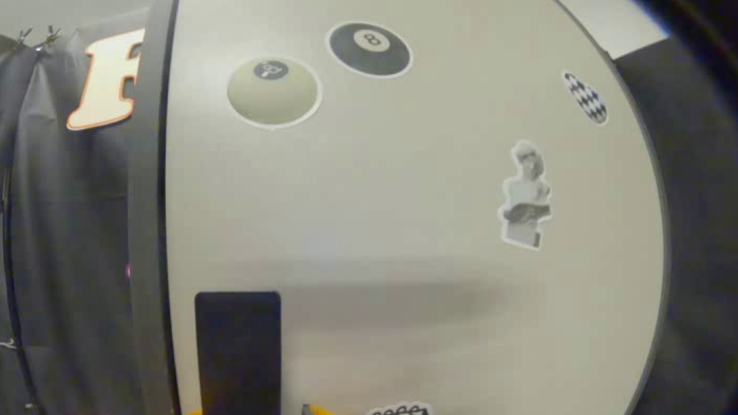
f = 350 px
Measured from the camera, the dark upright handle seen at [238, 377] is 0.100 m away.
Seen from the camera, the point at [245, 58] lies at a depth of 0.143 m.
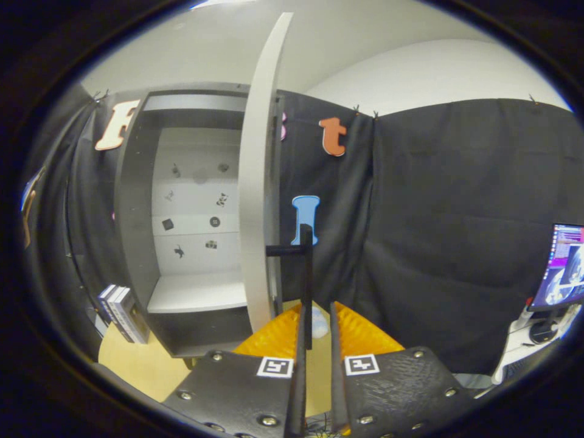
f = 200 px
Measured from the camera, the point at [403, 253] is 0.934 m away.
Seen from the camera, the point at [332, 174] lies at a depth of 1.111 m.
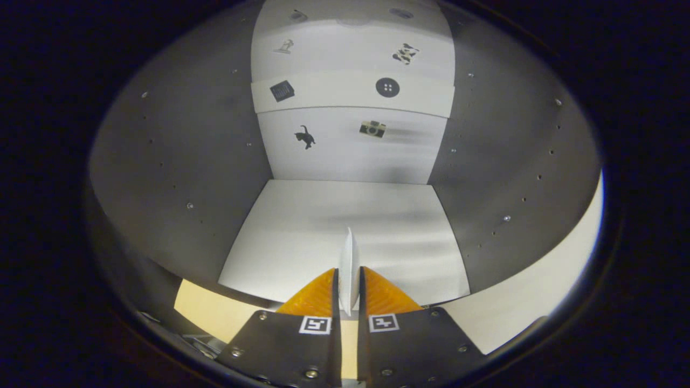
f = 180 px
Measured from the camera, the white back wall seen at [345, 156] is 0.312 m away.
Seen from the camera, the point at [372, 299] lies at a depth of 0.091 m.
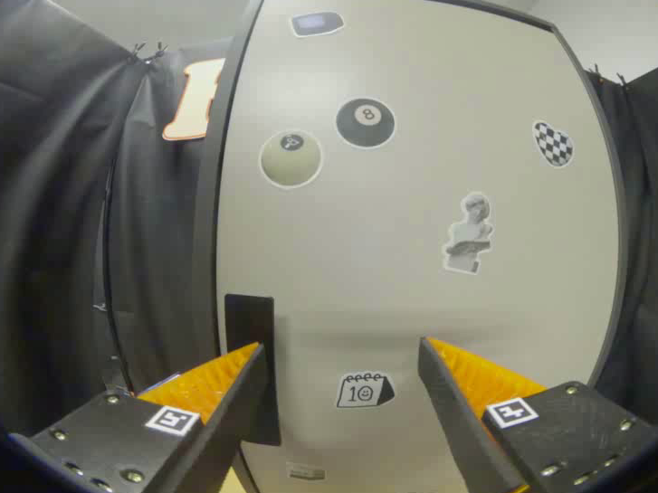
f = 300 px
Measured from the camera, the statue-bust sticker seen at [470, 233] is 0.171 m away.
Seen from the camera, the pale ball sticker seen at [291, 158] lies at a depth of 0.172 m.
